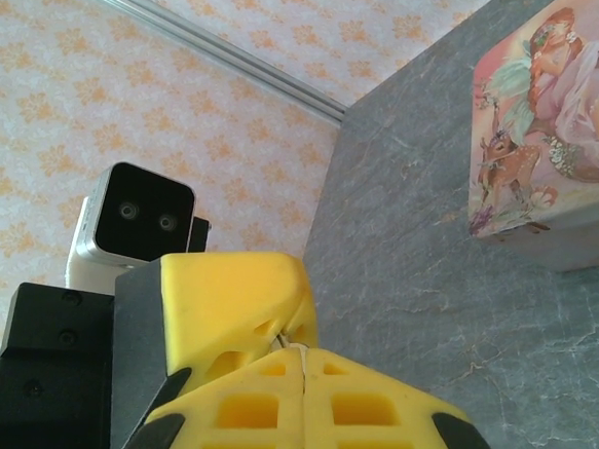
Q: When you look at this picture and think about how far things are from the camera, which would you say is nearer, the point at <472, 302> or the tin at <554, 128>? Format: JSON
A: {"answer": "tin at <554, 128>"}
Q: Quick check: how far is the tin at <554, 128> from the point at <210, 81>? Use mm. Format: JSON
A: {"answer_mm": 698}
Q: Is it the point at <41, 189> or the point at <597, 199> that's closer to the camera? Format: JSON
A: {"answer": "point at <597, 199>"}
Q: Which is nearer in depth, the point at <561, 341> or the point at <99, 70>? Format: JSON
A: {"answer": "point at <561, 341>"}
Q: Give me the range from the camera to the point at <210, 81>. Use mm. Format: JSON
A: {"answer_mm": 812}
Q: From this vantage point, how far off is the point at <367, 261>? Use mm. Format: JSON
A: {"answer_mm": 562}
